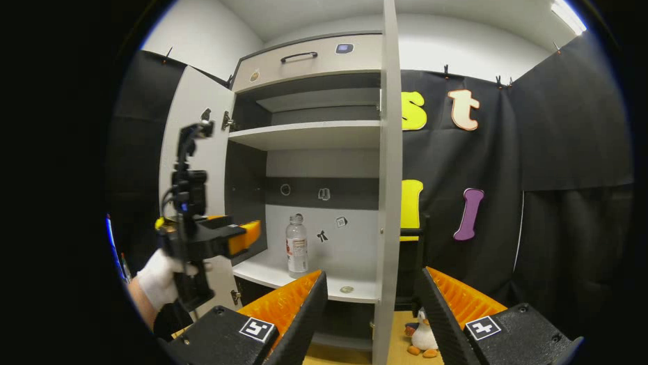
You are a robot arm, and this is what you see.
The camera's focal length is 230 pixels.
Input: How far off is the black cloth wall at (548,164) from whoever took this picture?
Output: 65.9 centimeters.
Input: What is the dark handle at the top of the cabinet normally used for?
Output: Pulling the drawer open.
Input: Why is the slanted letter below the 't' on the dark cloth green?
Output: It's purple, not green.
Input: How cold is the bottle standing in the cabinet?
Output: Can't tell from the photo.
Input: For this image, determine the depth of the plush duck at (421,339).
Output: 48.8 centimeters.
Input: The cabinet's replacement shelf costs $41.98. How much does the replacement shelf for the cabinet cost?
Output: $41.98
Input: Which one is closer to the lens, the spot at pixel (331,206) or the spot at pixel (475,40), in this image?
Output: The spot at pixel (331,206).
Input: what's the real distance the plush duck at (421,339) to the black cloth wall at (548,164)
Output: 108.5 centimeters.
